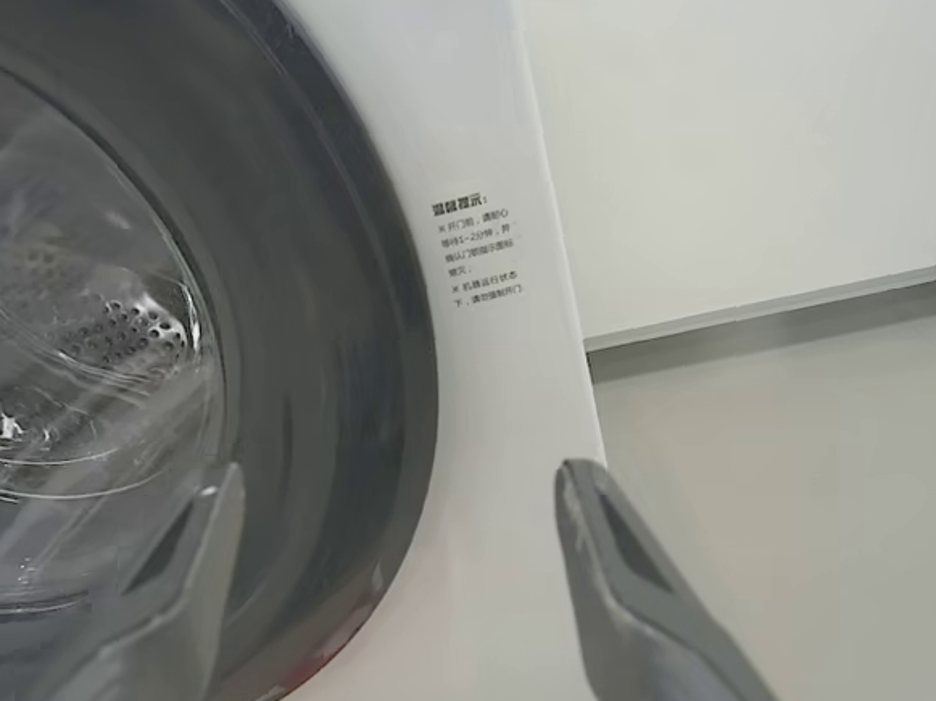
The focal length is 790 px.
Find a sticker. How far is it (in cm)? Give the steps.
Location: (472, 224)
Opposite edges: (467, 193), (490, 301)
Size in pixels = √((490 - 467)² + (301 - 193)²) = 110 px
Actual size ≈ 4.6 cm
Distance from the camera = focal length × actual size / size in pixels = 790 × 4.6 / 110 = 33.0 cm
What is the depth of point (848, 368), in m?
1.026
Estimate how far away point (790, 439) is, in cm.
93.6
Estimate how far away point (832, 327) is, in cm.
112.4
